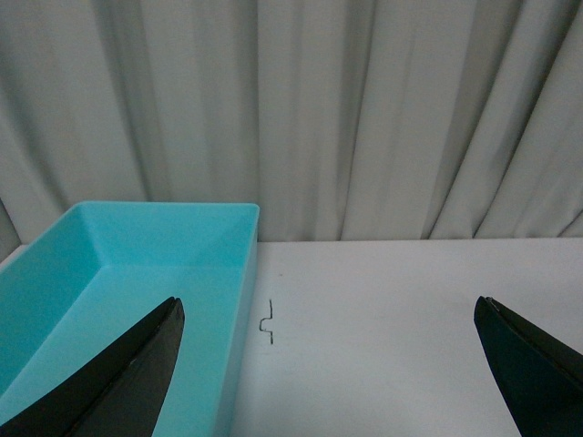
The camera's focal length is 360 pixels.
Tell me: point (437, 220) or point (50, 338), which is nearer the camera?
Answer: Point (50, 338), I think.
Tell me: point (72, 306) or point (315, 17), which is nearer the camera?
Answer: Point (315, 17), I think.
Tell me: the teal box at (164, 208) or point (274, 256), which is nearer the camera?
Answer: The teal box at (164, 208), I think.
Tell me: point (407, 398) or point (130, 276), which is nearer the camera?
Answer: Point (407, 398), I think.
